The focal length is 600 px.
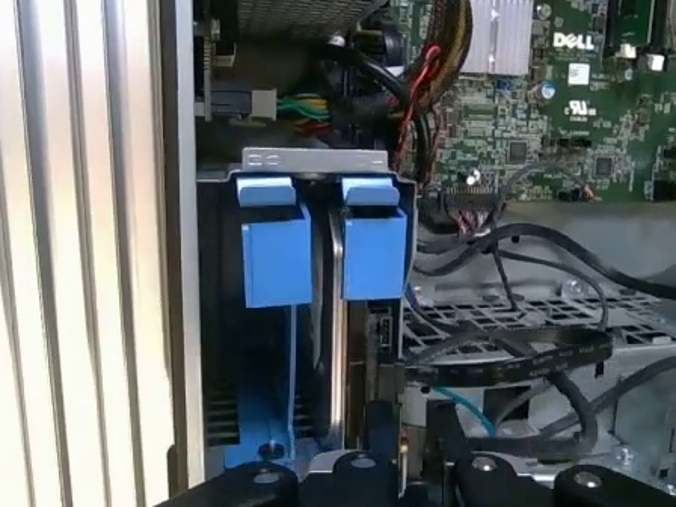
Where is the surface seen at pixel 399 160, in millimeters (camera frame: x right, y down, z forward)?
(28, -43, 274)

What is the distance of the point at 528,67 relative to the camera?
326mm

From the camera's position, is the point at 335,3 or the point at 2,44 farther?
the point at 2,44

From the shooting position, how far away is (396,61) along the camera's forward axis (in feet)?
0.910

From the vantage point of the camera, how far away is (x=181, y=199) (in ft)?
0.525

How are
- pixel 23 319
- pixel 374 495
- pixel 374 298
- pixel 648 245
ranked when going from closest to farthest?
pixel 374 495 < pixel 374 298 < pixel 23 319 < pixel 648 245

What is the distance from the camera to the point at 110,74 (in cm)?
30.8

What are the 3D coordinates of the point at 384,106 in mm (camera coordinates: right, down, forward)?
(21, -65, 264)

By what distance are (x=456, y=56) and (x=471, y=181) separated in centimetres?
9.3

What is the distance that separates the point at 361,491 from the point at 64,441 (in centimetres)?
28.9

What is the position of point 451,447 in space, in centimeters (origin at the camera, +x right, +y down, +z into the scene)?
(2.2, 3.7, 11.4)

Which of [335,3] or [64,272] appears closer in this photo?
[335,3]

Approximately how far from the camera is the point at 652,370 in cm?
26.1

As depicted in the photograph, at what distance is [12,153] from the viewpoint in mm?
303

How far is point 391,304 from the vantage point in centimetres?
19.7

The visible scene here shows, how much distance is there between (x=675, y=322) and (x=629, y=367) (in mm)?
57

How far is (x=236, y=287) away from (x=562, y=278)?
0.201 metres

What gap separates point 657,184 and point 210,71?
0.293 m

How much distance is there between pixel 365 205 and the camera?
18.7 centimetres

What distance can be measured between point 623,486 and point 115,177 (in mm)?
287

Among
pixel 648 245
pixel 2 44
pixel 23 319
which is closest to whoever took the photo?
pixel 2 44

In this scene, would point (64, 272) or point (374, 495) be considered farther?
point (64, 272)

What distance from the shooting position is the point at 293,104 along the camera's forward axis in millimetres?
242
